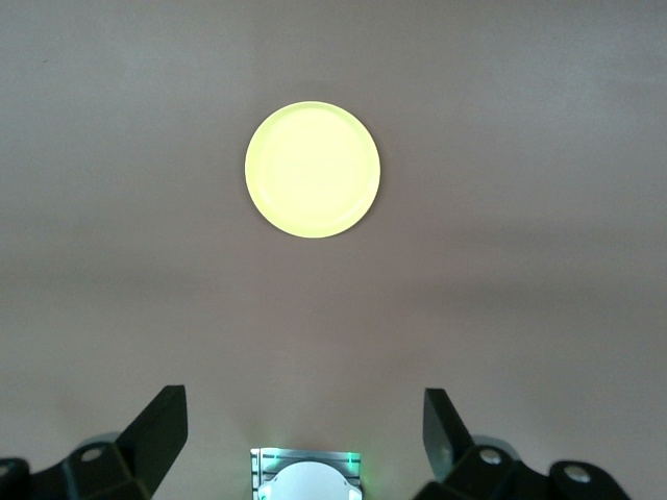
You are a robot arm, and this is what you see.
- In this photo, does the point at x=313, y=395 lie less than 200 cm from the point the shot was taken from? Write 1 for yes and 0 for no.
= 1
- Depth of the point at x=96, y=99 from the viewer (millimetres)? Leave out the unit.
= 545
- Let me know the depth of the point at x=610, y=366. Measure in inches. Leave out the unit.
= 25.6
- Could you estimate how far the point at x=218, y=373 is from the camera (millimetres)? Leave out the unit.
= 669
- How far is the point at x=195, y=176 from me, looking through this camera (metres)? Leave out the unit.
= 0.574
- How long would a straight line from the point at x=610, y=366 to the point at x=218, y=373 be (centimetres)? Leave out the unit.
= 64.3
